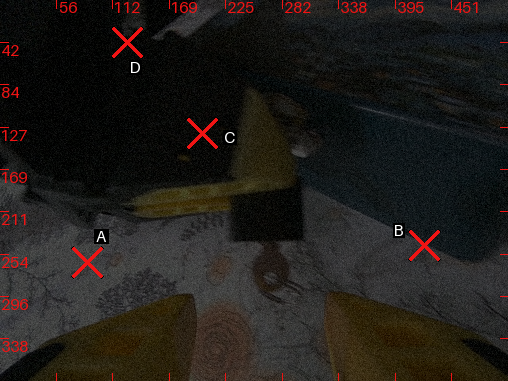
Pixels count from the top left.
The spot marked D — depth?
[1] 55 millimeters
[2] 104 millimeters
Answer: 2
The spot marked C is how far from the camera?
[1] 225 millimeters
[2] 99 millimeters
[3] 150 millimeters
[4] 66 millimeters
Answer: 2
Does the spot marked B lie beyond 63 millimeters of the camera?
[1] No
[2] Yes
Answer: 2
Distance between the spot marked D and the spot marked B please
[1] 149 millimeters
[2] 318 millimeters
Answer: 1
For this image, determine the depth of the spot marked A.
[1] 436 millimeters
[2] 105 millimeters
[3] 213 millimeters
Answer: 3
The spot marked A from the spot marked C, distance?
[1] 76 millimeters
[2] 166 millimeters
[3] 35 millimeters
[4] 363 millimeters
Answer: 2
